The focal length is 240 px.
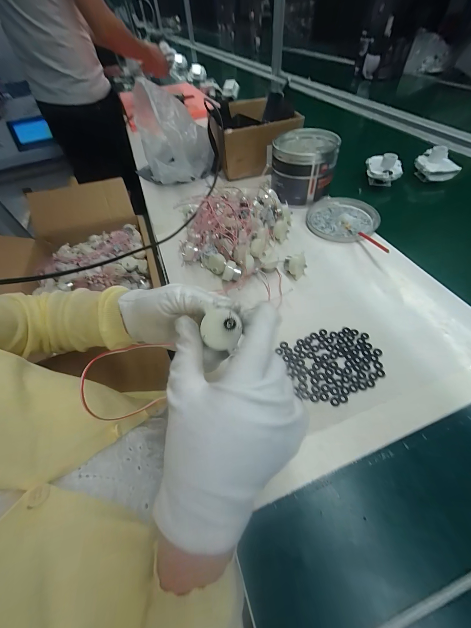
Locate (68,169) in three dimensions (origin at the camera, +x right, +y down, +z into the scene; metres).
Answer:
(-0.886, -0.771, 1.258)

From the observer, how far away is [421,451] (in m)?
0.23

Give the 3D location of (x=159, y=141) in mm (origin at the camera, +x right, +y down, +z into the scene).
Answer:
(-184, -416, 569)

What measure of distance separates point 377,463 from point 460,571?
0.08 m

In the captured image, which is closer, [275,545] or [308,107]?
[275,545]

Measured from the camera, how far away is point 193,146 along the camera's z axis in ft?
1.63

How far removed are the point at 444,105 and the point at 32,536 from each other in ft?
5.84

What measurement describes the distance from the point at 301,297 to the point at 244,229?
142 millimetres

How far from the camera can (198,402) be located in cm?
15.4

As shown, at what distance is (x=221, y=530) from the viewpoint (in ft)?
0.48

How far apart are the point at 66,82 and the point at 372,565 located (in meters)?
1.45

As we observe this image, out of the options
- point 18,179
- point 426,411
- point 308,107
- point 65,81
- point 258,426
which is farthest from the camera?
point 18,179

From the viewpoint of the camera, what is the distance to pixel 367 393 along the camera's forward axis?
269mm

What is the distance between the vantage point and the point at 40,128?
3.793 feet

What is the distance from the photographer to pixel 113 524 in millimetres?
176

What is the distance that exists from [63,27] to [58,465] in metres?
1.26

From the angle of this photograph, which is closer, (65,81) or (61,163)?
(65,81)

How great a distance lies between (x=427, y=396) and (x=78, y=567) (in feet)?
1.10

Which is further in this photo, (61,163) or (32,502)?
(61,163)

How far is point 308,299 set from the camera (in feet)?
1.22

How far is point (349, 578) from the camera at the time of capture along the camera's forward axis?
0.608 feet

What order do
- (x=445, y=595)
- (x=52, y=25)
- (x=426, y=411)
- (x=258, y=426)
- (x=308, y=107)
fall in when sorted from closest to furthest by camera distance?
(x=258, y=426)
(x=445, y=595)
(x=426, y=411)
(x=52, y=25)
(x=308, y=107)

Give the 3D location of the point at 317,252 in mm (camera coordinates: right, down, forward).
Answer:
(147, -110, 425)
